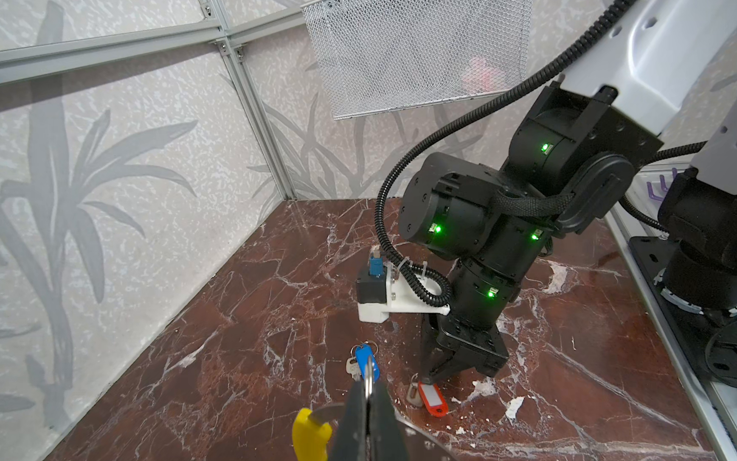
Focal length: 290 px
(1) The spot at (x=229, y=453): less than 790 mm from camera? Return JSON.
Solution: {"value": true}
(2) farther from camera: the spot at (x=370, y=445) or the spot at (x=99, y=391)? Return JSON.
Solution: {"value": "spot at (x=99, y=391)"}
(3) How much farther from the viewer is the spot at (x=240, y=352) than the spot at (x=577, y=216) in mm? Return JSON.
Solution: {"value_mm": 230}
